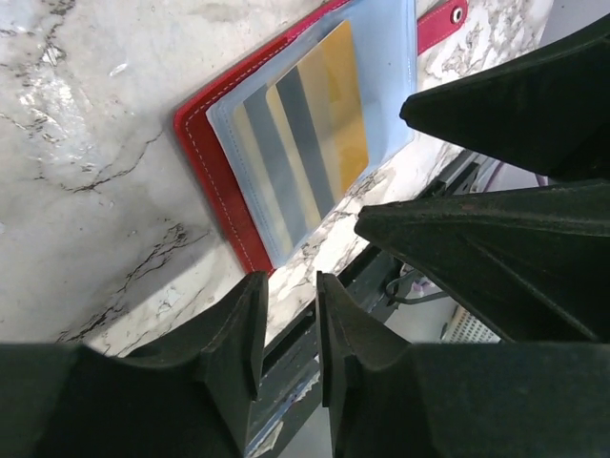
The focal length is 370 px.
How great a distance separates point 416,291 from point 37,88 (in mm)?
415

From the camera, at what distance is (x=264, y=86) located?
0.137 metres

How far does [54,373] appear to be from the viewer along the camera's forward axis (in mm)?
32

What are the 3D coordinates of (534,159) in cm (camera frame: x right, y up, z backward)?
(10.7, 3.5, -17.6)

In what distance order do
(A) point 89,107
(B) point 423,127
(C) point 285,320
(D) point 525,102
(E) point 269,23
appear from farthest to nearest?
(C) point 285,320, (B) point 423,127, (D) point 525,102, (E) point 269,23, (A) point 89,107

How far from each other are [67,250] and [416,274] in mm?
362

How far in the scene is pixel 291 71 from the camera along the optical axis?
0.474 ft

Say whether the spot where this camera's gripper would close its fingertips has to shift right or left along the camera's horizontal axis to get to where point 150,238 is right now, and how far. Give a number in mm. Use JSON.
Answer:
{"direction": "left", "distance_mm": 50}

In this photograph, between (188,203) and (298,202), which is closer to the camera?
(188,203)

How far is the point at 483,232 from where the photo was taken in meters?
0.111

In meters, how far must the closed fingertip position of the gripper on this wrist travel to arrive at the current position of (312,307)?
0.132

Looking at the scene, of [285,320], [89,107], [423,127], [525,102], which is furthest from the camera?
[285,320]

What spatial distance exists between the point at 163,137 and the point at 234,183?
0.109 feet

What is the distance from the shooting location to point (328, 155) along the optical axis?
186 millimetres

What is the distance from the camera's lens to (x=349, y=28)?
16.2cm

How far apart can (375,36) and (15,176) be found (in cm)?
15.9

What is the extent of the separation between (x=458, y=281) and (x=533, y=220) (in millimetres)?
38

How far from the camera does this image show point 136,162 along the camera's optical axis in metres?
0.119

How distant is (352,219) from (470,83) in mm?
122

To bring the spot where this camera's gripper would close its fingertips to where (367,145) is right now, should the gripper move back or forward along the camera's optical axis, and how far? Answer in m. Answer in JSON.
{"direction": "forward", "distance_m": 0.063}

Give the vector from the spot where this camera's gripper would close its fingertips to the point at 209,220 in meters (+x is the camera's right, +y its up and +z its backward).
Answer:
(-0.034, 0.024, -0.005)

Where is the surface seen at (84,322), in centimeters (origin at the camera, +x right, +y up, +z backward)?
(-7.6, -3.0, -12.6)

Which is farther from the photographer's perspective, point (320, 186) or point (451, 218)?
point (320, 186)

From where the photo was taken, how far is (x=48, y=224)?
105 mm

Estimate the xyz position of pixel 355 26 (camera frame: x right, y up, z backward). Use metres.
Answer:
(0.021, 0.092, -0.165)

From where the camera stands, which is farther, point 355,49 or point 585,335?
point 355,49

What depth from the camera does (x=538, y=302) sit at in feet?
0.403
